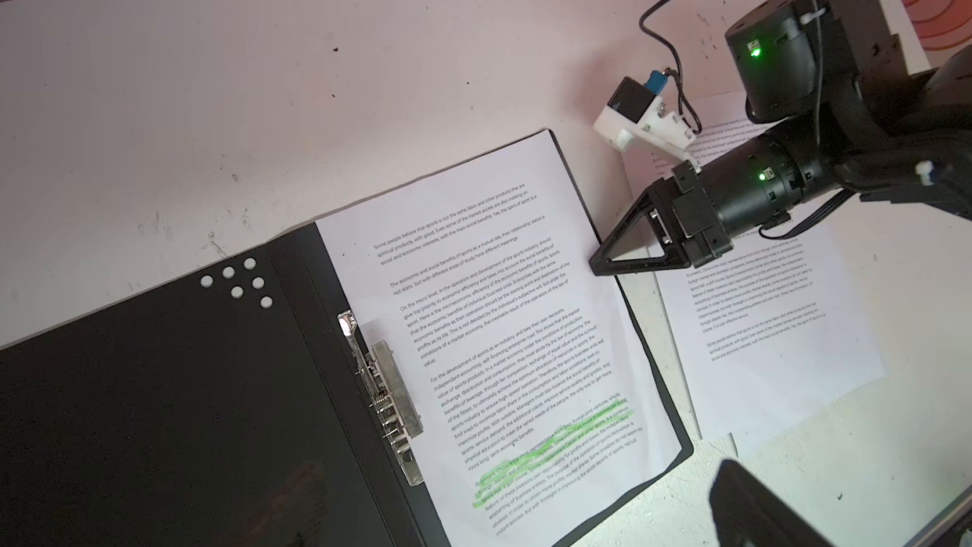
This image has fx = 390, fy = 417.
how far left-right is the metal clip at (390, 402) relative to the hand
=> Estimate: 8.8cm left.
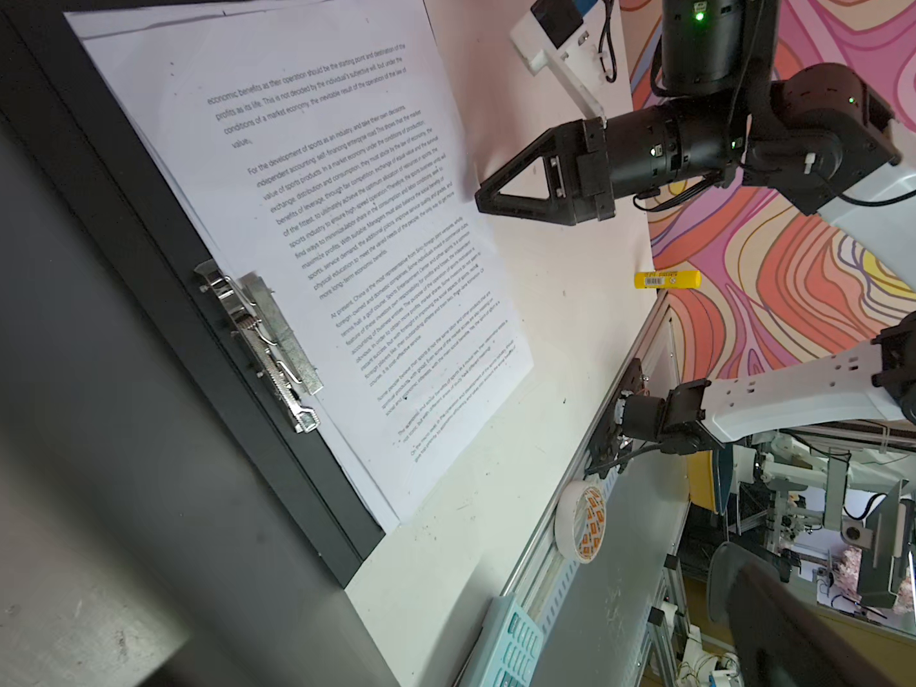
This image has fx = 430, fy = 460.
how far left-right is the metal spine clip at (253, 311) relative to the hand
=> Estimate: 13.4cm left.
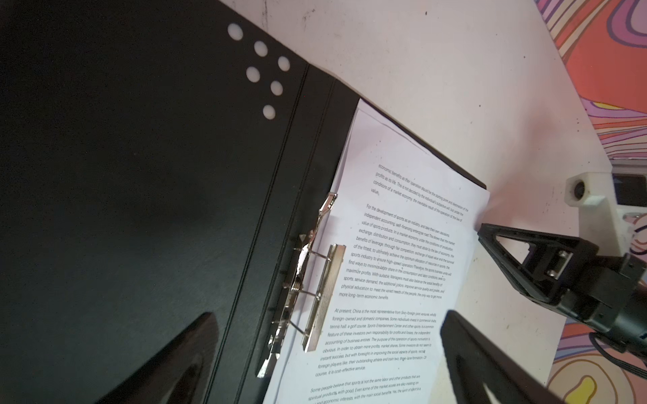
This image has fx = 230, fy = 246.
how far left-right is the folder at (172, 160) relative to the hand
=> Estimate: 7.9cm left.
